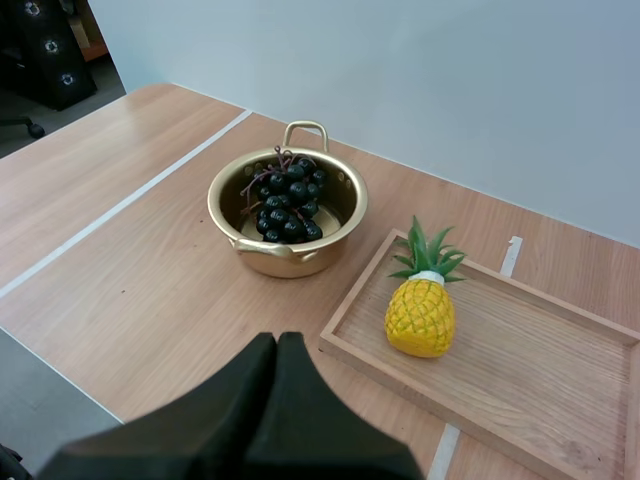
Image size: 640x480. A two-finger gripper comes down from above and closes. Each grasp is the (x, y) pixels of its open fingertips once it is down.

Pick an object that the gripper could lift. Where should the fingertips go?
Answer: [[379, 279], [456, 301]]

